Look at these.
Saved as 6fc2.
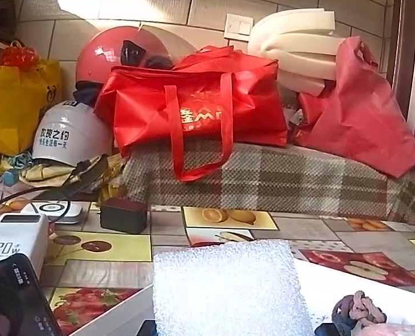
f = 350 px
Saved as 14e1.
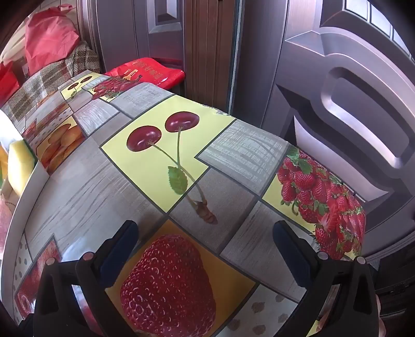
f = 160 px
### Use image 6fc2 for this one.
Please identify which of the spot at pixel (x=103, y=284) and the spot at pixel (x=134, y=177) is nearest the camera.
The spot at pixel (x=103, y=284).

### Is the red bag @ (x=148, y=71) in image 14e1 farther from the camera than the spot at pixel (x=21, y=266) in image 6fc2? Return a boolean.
True

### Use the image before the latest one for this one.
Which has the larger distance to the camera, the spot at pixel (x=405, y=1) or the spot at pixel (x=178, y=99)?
The spot at pixel (x=405, y=1).

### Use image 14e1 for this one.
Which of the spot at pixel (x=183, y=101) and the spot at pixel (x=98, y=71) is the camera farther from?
The spot at pixel (x=98, y=71).

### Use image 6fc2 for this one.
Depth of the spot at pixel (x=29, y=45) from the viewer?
96.6 centimetres.

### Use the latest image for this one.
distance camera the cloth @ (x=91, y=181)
12.6 centimetres.

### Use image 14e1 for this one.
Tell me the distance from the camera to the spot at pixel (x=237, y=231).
10.3 centimetres.

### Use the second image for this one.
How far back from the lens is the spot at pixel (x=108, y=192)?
12.0 centimetres.

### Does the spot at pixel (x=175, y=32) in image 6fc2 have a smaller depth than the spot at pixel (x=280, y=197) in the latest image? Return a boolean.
False

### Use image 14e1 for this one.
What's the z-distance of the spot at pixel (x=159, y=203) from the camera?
11.5 centimetres.

